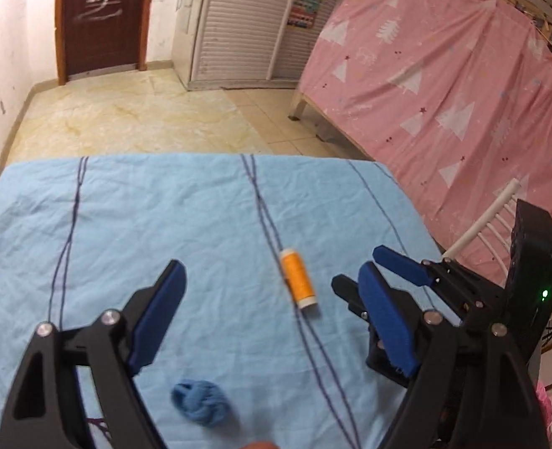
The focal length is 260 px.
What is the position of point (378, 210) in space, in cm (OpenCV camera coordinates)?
(13.8, -1.8, 33.0)

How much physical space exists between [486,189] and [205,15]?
210.0cm

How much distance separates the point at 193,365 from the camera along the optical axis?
6.42 inches

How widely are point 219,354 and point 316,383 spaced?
0.08 meters

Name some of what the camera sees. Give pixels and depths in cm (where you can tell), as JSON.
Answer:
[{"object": "small blue crumpled ball", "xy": [201, 402], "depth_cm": 12.6}, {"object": "pink curtain", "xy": [456, 75], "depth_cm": 93.3}, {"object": "orange thread spool", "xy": [298, 279]}, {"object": "light blue cloth", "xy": [142, 230], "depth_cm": 21.7}]

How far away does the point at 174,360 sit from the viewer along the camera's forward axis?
0.16 metres

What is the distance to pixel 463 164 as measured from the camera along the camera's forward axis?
1023 millimetres

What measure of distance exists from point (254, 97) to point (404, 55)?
51.24 inches

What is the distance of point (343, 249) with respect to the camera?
0.895ft

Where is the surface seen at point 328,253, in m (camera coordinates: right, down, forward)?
(0.054, 0.030, 0.264)

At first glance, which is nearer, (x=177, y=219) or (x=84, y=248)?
(x=84, y=248)

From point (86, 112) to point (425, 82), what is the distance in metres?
2.23

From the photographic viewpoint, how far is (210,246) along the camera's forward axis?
23.0cm

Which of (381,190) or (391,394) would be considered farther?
(381,190)

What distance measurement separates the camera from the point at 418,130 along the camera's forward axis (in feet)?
3.88

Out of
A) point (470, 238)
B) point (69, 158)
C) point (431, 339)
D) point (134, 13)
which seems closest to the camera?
point (431, 339)

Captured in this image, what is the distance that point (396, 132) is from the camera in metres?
1.28

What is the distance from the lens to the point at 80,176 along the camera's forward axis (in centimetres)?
22.4
